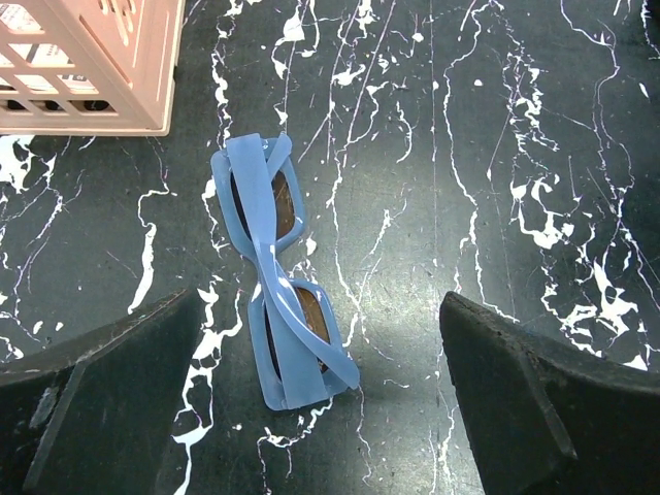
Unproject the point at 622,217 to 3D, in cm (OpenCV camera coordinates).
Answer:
(17.2, -1.9, 22.9)

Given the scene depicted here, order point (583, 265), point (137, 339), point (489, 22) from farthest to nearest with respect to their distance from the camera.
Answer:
1. point (489, 22)
2. point (583, 265)
3. point (137, 339)

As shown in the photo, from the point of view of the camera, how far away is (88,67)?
184 mm

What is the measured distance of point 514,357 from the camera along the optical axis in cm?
9.2

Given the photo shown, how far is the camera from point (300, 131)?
24.3 cm

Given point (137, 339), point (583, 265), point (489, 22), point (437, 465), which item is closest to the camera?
point (137, 339)

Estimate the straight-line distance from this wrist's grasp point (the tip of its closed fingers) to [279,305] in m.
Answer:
0.044

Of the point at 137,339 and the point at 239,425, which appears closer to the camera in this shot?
the point at 137,339

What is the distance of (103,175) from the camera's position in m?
0.238

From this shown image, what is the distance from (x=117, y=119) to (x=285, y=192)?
105 millimetres

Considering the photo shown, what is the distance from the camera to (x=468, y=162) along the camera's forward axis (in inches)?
9.36

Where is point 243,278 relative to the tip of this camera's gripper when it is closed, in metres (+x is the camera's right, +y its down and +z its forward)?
(-0.042, -0.003, 0.074)

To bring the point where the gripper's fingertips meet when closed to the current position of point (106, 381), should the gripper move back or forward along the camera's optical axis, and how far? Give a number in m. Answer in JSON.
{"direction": "back", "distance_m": 0.062}

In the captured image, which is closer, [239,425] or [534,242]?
[239,425]

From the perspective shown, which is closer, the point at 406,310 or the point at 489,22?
the point at 406,310

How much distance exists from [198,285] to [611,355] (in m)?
0.224

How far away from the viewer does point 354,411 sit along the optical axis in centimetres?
20.7

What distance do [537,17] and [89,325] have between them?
0.332m

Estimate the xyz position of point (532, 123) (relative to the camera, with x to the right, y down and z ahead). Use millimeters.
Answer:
(127, -77, 243)

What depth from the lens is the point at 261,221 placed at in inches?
7.93

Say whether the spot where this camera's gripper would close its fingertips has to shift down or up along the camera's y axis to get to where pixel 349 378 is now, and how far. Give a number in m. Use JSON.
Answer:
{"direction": "down", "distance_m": 0.041}

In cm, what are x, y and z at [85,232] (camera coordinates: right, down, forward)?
(-13.6, -1.0, 23.0)

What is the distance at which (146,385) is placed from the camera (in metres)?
0.107

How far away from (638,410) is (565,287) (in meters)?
0.187

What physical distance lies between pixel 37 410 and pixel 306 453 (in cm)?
16.0

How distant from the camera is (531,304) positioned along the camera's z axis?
8.59 inches
